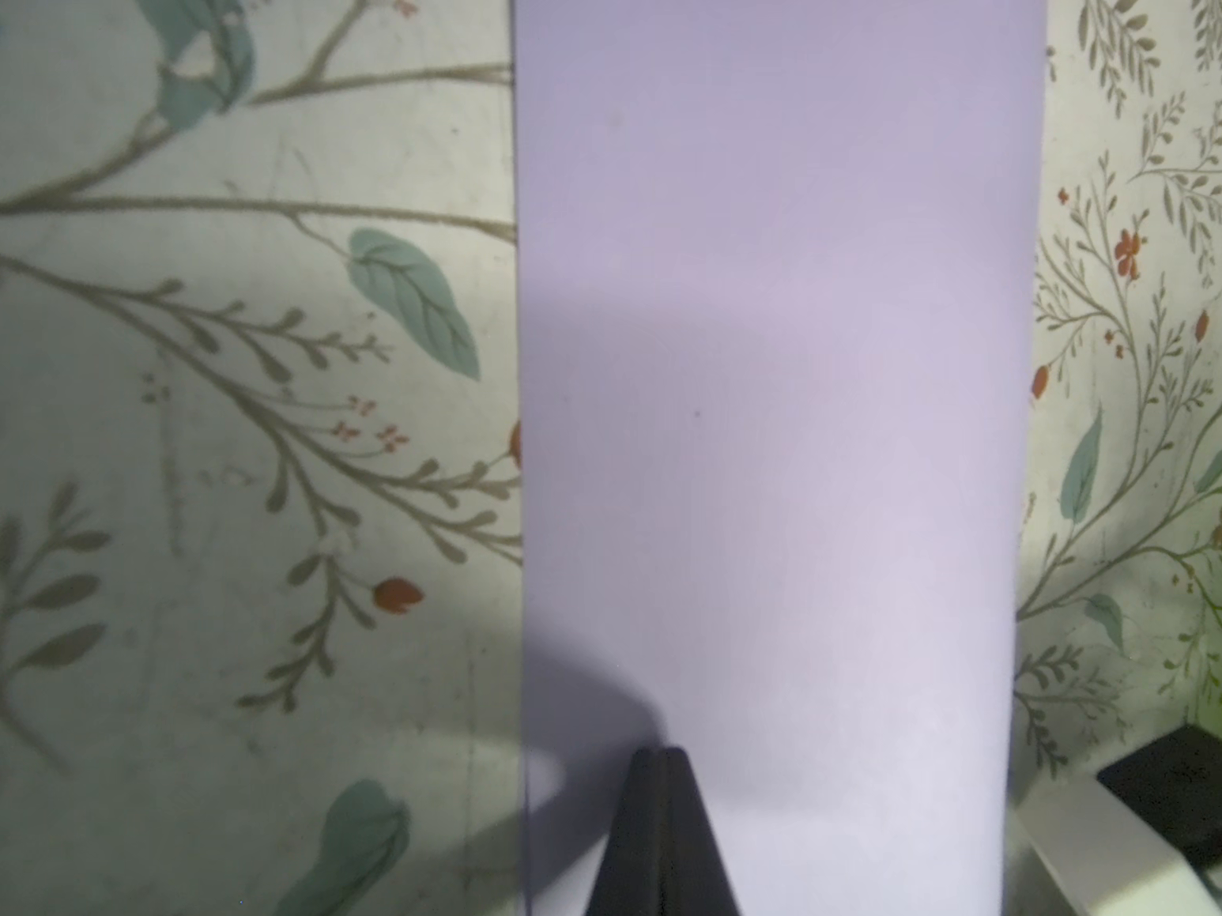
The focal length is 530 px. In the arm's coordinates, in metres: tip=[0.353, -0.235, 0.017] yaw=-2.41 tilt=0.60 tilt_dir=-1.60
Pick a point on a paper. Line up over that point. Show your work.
Paper: at (775, 394)
Going straight down, the gripper lands at: (646, 762)
Gap right in the picture ≈ 0.023 m
Gap up in the picture ≈ 0.064 m
Picture right, in the arm's axes = (cos(yaw), sin(yaw)) = (cos(-2.41), sin(-2.41)) = (-0.744, -0.668)
Picture up, in the arm's axes = (-sin(yaw), cos(yaw)) = (0.668, -0.744)
Move = gap right · picture right + gap up · picture up = 0.023 · (-0.744, -0.668) + 0.064 · (0.668, -0.744) = (0.026, -0.063) m
Target = tip + move = (0.353, -0.235) + (0.026, -0.063) = (0.379, -0.298) m
Length of the move = √(0.026² + (-0.063)²) = 0.068 m
Lined up before the move (within 0.02 m)? 0.068 ≥ 0.02, so no
